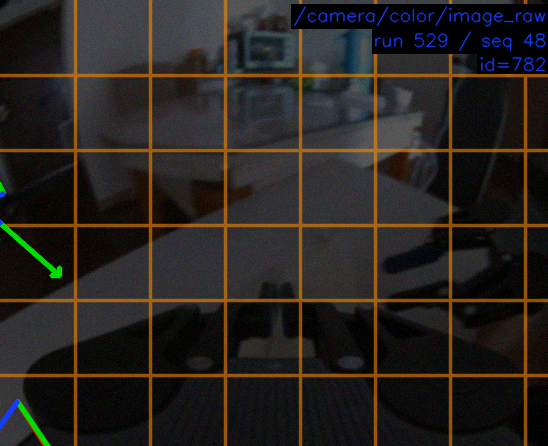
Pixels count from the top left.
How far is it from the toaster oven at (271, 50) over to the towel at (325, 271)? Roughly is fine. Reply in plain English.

About 1825 mm, straight-line.

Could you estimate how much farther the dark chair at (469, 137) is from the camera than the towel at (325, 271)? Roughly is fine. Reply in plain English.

Approximately 528 mm.

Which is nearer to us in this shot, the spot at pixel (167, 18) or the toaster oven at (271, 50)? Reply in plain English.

The spot at pixel (167, 18).

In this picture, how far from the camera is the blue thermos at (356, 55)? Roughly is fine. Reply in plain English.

It's 835 mm away.

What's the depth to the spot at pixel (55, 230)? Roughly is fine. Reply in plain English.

1379 mm from the camera.

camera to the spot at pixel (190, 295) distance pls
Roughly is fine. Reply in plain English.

261 mm, roughly.

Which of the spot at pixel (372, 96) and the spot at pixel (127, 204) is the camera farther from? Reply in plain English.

The farther one is the spot at pixel (127, 204).

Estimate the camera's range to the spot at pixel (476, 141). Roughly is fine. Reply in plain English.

795 mm, roughly.

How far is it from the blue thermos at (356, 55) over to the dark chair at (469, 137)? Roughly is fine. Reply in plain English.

My estimate is 593 mm.

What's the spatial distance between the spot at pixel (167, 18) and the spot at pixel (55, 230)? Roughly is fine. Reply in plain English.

Roughly 1696 mm.

